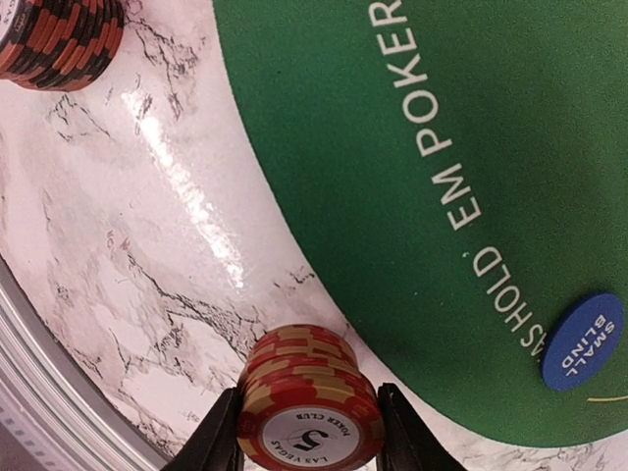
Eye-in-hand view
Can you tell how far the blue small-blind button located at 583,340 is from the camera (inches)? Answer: 4.0 inches.
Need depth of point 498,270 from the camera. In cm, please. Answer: 9.9 centimetres.
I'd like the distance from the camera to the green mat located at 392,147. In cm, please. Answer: 9.0 centimetres.
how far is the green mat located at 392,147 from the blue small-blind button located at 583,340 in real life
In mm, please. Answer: 114 millimetres.
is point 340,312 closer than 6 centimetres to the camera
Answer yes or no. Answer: No.
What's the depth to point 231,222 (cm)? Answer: 10.0 centimetres.
